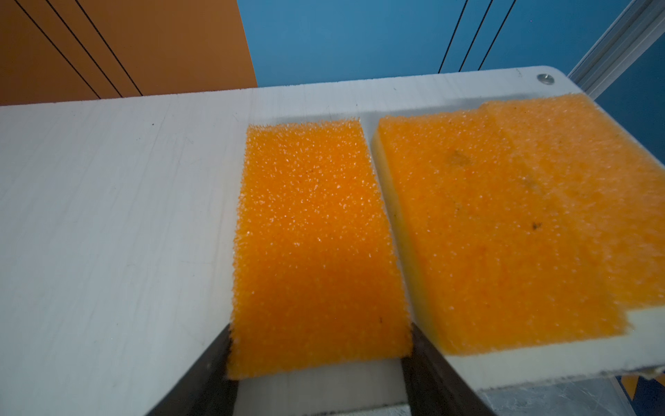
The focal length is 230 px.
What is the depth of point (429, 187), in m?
0.114
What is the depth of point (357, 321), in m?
0.084
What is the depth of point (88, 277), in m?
0.115
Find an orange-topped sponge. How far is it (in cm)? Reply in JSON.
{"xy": [319, 299], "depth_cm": 8.7}
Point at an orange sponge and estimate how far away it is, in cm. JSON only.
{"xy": [590, 169], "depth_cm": 11.8}
